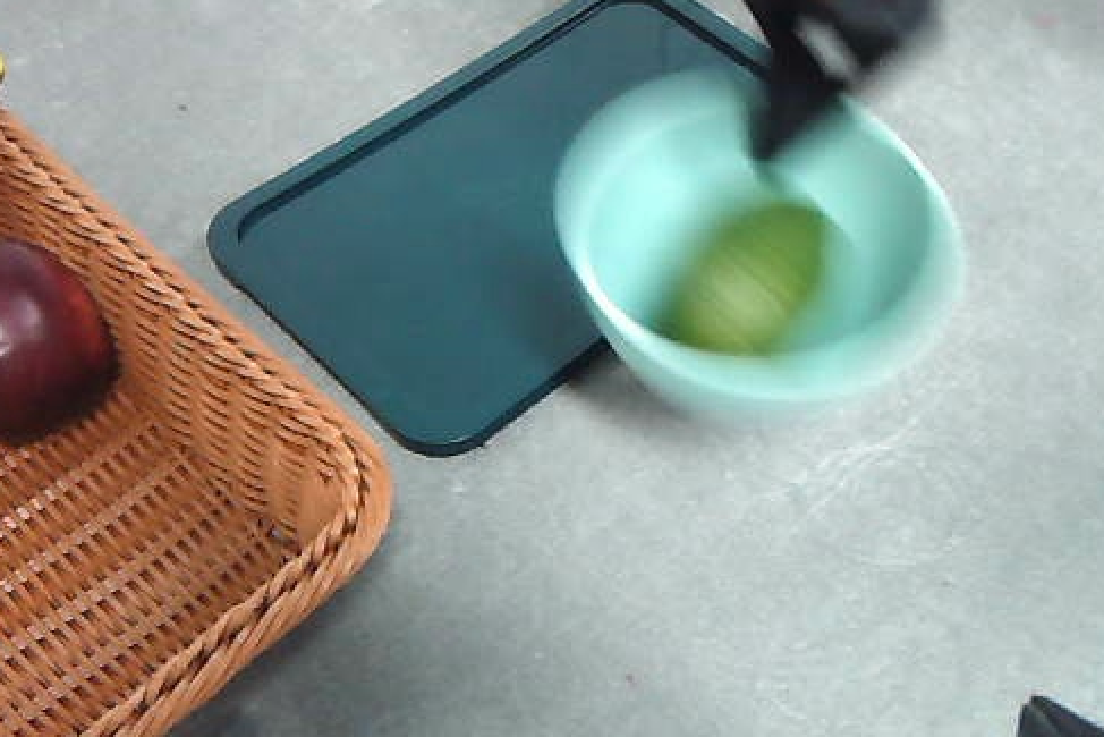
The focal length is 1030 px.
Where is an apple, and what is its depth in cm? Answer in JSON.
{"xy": [7, 357], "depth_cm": 34.3}
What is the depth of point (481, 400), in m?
0.404
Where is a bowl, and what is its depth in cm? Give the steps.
Position in the image: (658, 166)
Endpoints: (590, 308), (921, 164)
Span in the image = sqrt((921 - 590)**2 + (308 - 164)**2) = 361 px
Actual span ~ 12.5 cm
Depth = focal length * actual span / span in the image = 1030 * 12.5 / 361 = 35.7 cm
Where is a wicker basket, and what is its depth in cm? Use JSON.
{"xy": [150, 545], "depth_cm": 36.6}
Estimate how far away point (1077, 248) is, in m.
0.463
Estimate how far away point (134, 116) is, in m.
0.486
